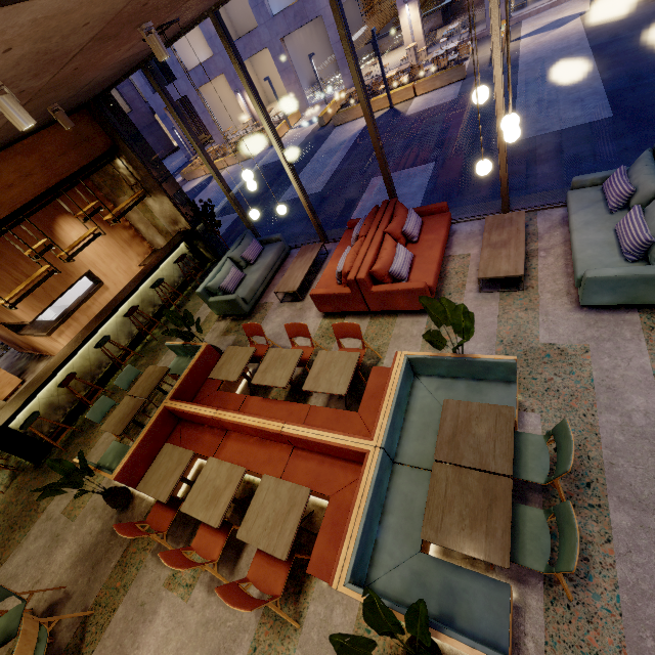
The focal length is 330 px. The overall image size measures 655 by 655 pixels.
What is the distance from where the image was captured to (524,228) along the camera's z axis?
5219 mm

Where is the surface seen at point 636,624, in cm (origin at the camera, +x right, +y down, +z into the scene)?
(229, 221, 243)

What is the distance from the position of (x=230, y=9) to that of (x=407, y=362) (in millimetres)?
35247

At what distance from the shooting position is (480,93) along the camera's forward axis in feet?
13.0

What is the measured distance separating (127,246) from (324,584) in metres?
10.7

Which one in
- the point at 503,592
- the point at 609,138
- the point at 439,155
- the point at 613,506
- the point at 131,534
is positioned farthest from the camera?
the point at 439,155

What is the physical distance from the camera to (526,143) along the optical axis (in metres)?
8.24

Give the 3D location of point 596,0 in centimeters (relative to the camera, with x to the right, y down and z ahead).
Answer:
(1052, -1281, 1283)

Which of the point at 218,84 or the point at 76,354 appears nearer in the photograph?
the point at 76,354

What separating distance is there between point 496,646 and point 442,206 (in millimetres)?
5994

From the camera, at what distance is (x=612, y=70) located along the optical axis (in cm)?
895

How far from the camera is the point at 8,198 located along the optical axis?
6.46 metres

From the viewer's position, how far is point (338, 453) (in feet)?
12.0

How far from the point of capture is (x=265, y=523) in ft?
10.8

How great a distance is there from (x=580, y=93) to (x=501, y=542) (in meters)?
11.5

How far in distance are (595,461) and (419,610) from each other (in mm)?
2304

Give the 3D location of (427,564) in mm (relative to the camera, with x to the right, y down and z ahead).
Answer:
(856, 2033, 2811)

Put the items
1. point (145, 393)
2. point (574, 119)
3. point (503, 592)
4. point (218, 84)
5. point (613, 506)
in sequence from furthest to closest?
1. point (218, 84)
2. point (574, 119)
3. point (145, 393)
4. point (613, 506)
5. point (503, 592)

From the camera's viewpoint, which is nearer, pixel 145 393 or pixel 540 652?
pixel 540 652

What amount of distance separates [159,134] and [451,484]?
46.1 meters

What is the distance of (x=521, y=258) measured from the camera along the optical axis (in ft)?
15.9

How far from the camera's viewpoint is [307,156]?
50.2 ft
